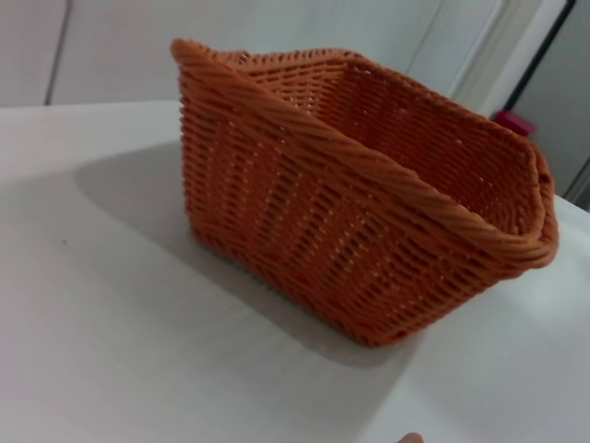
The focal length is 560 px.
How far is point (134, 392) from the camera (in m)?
0.214
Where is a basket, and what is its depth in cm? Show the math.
Pixel: (369, 204)
Endpoints: (182, 105), (514, 277)
Apparent size = sqrt((514 - 182)^2 + (277 - 105)^2) = 374 px
True size ≈ 17.6 cm
Depth = focal length * true size / apparent size = 560 * 17.6 / 374 = 26.4 cm
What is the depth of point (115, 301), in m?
0.253
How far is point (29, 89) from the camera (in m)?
0.369
